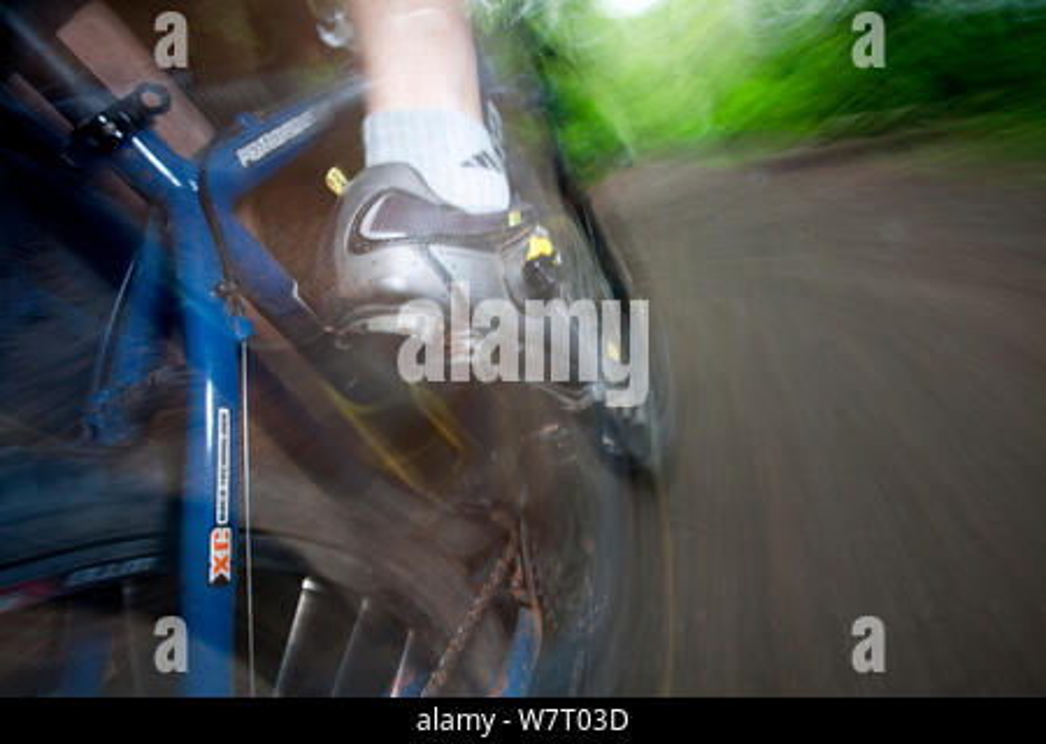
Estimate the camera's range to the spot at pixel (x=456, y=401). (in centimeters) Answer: around 46.6 cm
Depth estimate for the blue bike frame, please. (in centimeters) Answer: around 39.3 cm
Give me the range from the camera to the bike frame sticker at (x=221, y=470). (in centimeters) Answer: around 36.9 cm
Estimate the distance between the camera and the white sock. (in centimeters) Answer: around 40.7 cm
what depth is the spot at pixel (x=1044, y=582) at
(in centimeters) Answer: around 40.5 cm
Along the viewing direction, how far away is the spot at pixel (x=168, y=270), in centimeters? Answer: around 40.2 cm
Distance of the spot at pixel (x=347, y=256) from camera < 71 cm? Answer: yes
